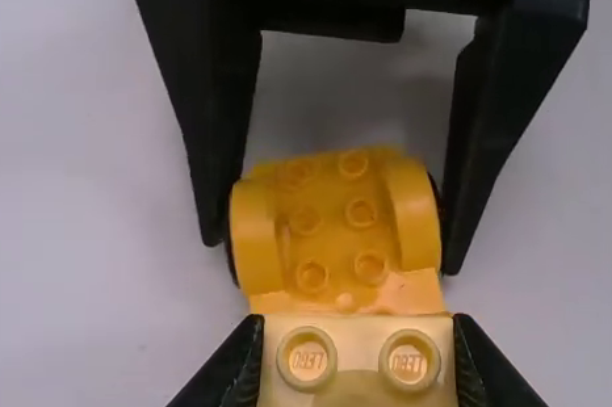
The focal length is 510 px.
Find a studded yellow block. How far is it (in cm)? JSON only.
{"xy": [335, 229], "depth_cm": 14.1}
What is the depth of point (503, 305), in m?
0.157
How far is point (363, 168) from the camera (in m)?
0.146
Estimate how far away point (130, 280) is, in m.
0.161
